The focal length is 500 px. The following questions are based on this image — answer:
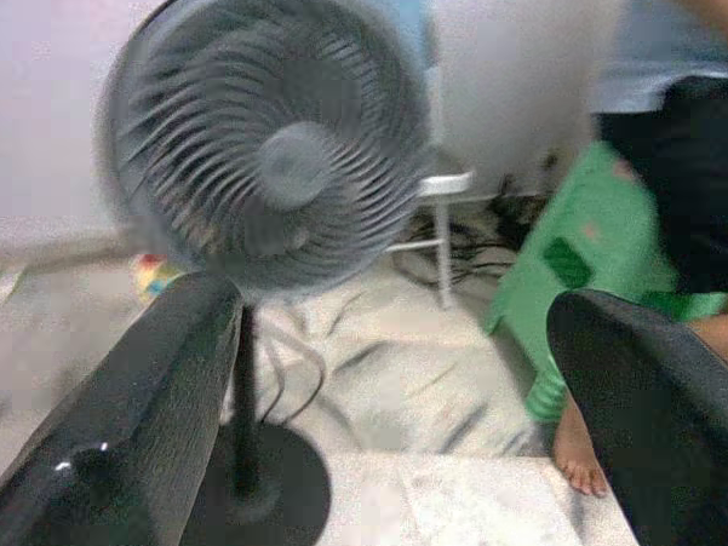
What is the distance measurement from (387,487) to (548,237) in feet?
2.043

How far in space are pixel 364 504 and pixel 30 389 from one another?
25.97 inches

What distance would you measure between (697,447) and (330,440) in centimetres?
95.0

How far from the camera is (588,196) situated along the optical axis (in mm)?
987

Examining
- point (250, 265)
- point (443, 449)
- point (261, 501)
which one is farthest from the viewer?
point (443, 449)

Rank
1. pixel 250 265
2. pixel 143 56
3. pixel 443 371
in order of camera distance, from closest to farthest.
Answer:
pixel 143 56 < pixel 250 265 < pixel 443 371

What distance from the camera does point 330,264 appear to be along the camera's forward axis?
1.457 feet

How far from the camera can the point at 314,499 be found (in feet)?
2.763

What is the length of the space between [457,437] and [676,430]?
3.309ft

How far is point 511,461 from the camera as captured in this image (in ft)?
3.235

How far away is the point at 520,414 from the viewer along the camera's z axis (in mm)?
1086

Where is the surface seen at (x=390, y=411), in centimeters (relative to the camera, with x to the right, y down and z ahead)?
(5.6, 29.1, 103.5)

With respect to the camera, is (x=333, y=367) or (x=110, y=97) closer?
(x=110, y=97)

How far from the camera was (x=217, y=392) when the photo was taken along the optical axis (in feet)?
0.286

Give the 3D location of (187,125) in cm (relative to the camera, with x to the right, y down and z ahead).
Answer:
(-12.3, -10.2, 34.1)

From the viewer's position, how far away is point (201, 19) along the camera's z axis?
1.031 ft

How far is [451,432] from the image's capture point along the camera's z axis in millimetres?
1016

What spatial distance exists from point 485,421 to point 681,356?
1053 millimetres

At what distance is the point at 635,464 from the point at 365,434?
951mm

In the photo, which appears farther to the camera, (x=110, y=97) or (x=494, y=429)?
(x=494, y=429)

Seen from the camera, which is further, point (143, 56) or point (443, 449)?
point (443, 449)

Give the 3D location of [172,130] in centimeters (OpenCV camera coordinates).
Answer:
(-13.2, -9.8, 33.8)

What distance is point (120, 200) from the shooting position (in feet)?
1.107
